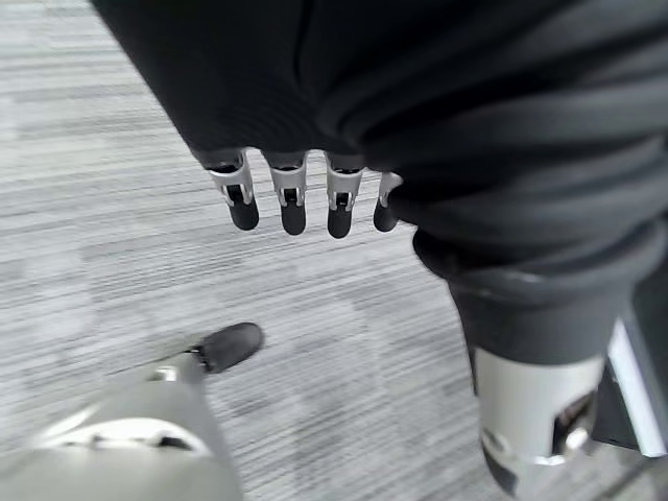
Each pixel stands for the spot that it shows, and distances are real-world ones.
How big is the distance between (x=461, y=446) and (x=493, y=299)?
80.0cm

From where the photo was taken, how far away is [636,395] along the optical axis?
0.681 metres

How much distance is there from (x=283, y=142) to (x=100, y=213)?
651 millimetres

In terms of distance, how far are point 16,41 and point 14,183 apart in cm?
29.5

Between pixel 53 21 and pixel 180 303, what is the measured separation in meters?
0.616

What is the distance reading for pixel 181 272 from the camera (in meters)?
0.603

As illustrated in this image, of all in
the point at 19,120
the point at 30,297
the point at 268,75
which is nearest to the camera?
the point at 268,75

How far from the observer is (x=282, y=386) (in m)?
0.624

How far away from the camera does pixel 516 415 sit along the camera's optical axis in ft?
0.268

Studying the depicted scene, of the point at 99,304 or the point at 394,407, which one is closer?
the point at 99,304

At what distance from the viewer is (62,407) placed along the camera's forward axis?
0.513 meters

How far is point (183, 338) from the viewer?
583 millimetres

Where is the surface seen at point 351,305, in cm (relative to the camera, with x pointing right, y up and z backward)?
(2.2, -7.6, -69.7)

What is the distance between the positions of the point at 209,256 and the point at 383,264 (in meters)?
0.368

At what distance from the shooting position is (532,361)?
0.225ft

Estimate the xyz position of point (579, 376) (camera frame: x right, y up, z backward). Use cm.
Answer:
(5.1, -2.3, -7.0)

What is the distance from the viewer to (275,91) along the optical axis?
6.5 cm

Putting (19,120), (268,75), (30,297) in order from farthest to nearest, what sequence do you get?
(19,120), (30,297), (268,75)

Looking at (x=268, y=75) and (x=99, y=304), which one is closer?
(x=268, y=75)

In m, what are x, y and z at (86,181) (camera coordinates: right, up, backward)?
(-0.459, 0.160, -0.587)

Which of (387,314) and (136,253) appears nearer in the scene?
(136,253)

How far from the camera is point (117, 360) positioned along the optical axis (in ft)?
1.794

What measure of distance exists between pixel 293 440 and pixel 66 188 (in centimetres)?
61.3
